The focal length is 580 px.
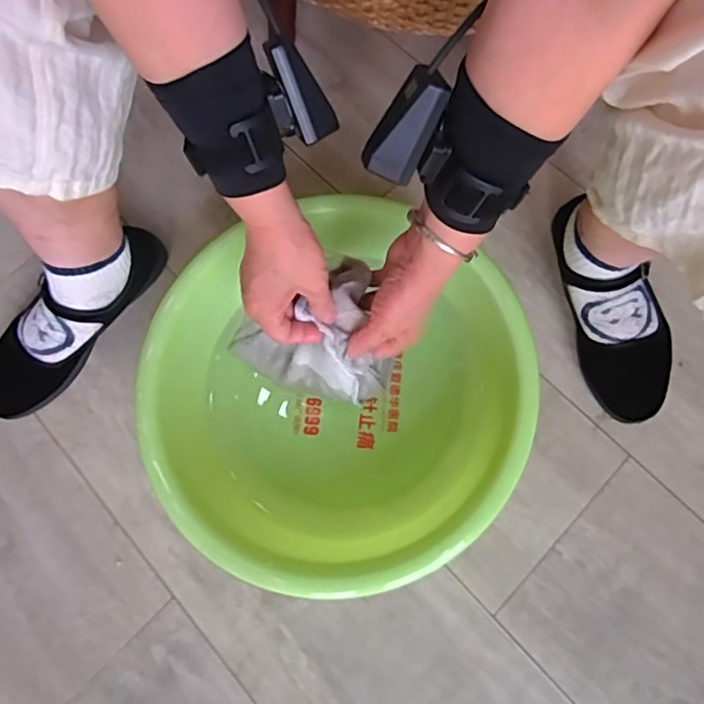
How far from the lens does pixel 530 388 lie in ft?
1.612

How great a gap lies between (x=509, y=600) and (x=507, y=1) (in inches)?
19.52

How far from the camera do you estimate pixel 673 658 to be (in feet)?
1.733

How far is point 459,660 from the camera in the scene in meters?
0.551

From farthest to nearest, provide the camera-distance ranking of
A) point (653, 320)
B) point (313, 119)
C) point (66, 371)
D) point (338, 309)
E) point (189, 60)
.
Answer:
point (66, 371) > point (653, 320) > point (338, 309) > point (313, 119) > point (189, 60)

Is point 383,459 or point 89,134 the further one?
point 383,459

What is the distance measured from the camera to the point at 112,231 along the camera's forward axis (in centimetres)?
54.5

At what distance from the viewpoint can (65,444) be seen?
2.080 feet

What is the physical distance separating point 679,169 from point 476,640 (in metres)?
0.443

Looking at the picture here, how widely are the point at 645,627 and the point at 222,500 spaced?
0.389m

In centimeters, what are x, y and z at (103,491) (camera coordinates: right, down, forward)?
(-24.7, 13.5, 62.3)

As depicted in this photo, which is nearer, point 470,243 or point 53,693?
point 470,243

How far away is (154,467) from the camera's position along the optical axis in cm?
50.7

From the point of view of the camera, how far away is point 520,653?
546mm

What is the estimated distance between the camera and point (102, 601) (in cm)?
59.6

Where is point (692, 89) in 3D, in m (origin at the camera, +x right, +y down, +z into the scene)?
(0.154, -0.119, 0.243)

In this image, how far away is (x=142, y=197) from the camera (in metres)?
0.680

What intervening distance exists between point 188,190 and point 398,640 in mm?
519

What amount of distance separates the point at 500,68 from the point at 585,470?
41.7cm

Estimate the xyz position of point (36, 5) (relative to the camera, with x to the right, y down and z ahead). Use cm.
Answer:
(-17.2, -19.1, 31.1)

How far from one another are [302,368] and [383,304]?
0.169 meters

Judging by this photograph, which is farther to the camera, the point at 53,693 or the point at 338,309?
the point at 53,693

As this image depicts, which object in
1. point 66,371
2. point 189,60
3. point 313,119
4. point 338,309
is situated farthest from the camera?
point 66,371
